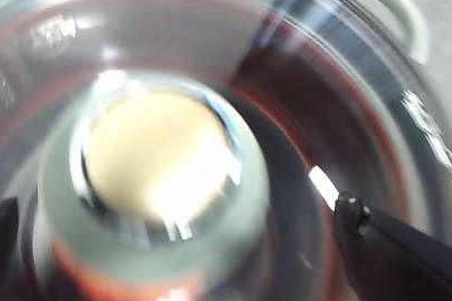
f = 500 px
lateral and vertical TCP move to the knob at pixel [154, 175]: 0.6cm to the left, then 0.7cm up
forward distance from the fingertips along the tool axis to the knob at pixel [154, 175]: 0.6cm
